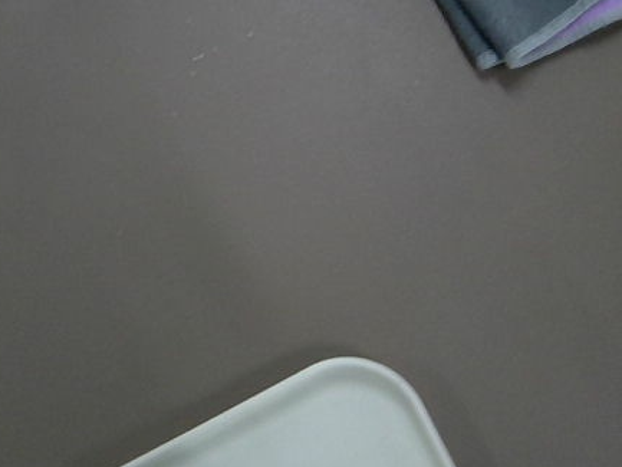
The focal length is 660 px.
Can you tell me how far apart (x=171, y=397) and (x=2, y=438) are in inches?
3.06

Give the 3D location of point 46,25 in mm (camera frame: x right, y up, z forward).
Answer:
(-134, 106, 326)

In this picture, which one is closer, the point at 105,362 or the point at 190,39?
the point at 105,362

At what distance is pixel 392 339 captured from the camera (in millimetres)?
295

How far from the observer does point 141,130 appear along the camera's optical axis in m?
0.315

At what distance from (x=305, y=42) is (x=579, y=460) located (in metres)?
0.220

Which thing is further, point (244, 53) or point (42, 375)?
point (244, 53)

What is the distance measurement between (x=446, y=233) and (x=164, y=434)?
152 mm

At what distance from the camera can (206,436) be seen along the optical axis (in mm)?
286

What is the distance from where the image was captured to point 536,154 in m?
0.307

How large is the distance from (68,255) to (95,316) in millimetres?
32

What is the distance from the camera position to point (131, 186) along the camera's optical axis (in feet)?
1.018

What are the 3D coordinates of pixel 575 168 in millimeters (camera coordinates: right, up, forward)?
(120, 30, 306)

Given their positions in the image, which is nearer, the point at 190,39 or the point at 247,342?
the point at 247,342

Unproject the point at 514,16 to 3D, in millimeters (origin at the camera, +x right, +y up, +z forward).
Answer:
(93, 99, 303)

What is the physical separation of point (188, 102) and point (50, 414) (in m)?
0.155

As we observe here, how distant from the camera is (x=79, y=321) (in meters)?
0.300

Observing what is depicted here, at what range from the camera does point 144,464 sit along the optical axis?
0.284 meters

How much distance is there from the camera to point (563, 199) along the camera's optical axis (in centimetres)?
30.4

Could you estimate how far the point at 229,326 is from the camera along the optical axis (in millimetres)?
298

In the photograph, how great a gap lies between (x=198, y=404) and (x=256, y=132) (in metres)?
0.126
